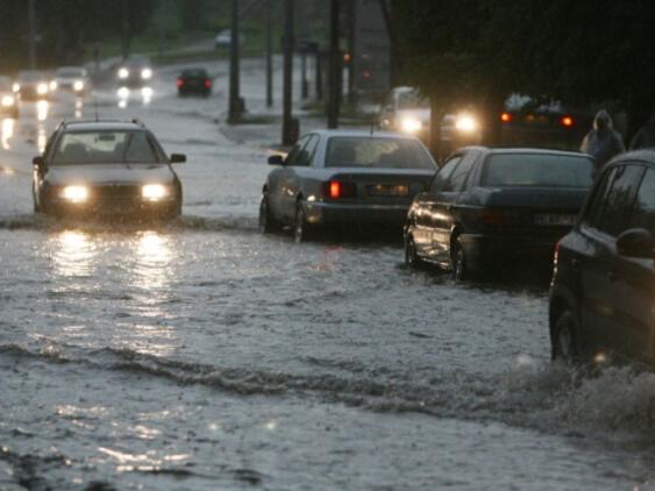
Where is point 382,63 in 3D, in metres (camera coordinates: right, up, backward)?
(1.84, 6.13, -68.06)

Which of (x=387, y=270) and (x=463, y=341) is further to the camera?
(x=387, y=270)

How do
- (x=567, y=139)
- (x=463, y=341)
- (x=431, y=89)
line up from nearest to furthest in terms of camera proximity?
1. (x=463, y=341)
2. (x=431, y=89)
3. (x=567, y=139)

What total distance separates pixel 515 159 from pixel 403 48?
74.3ft

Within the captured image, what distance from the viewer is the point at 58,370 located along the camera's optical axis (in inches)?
482

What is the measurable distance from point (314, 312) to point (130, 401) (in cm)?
512

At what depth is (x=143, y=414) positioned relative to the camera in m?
10.5

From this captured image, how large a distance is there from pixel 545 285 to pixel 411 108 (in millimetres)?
34915

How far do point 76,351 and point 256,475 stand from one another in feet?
15.1

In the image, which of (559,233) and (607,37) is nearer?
(559,233)

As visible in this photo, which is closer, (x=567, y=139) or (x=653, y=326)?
(x=653, y=326)

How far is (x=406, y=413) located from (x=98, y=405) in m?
1.65

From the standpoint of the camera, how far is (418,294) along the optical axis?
1756 centimetres

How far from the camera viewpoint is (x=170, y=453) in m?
9.27

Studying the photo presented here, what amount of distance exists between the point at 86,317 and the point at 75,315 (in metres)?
0.13

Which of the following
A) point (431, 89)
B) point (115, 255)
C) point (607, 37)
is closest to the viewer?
point (115, 255)

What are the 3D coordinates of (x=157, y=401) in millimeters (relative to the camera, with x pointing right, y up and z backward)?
(-919, -846, -10937)

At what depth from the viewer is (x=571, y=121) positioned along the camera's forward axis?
4919 centimetres

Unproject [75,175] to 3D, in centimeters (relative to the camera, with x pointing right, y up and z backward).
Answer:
(-326, 91, -2612)

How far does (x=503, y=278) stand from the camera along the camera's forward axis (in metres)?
18.8

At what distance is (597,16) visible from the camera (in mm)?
25394

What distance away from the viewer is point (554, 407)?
1061 centimetres

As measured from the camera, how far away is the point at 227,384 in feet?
38.0
